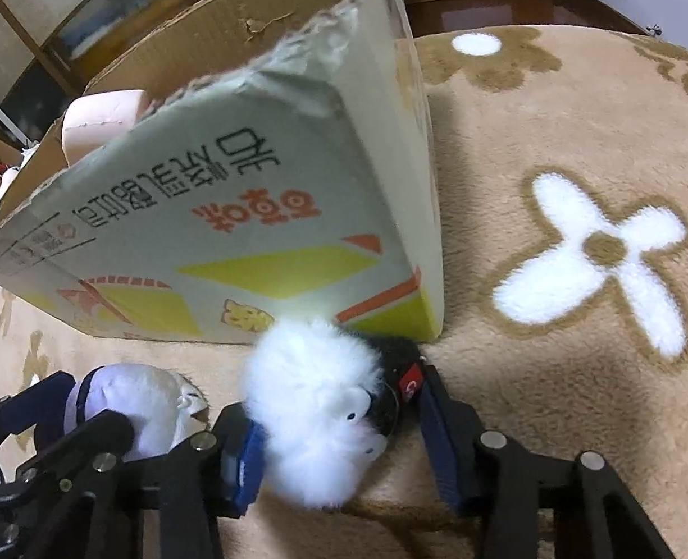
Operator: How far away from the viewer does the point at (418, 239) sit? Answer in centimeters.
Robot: That's 7.8 centimeters.
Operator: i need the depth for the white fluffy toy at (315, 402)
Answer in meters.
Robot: 0.090 meters, roughly.
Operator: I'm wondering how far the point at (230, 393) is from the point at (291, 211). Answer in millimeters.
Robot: It's about 111 millimeters.
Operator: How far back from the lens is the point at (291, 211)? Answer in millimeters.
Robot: Depth: 61 millimeters.
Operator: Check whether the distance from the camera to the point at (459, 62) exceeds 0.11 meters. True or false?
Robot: True.
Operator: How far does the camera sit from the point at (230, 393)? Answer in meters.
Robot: Roughly 0.143 meters from the viewpoint.
